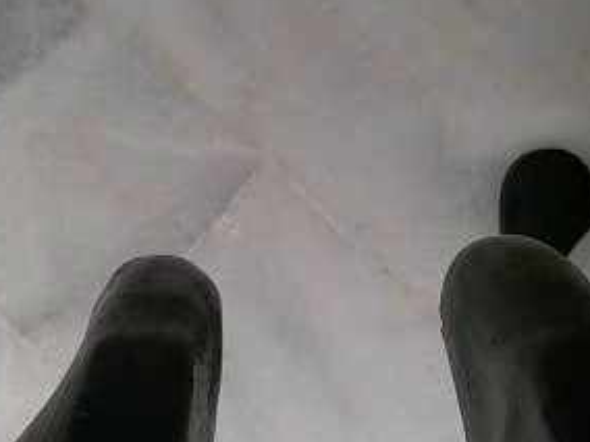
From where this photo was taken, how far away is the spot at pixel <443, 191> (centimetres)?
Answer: The camera is 62.4 cm from the spot at pixel <443, 191>.
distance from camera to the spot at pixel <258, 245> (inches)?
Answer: It's about 25.6 in away.
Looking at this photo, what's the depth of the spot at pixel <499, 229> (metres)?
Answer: About 0.618 m from the camera.
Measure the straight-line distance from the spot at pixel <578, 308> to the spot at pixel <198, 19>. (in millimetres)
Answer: The distance is about 593 mm.
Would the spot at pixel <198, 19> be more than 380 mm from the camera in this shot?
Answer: yes
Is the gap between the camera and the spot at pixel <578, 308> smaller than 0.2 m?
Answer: yes
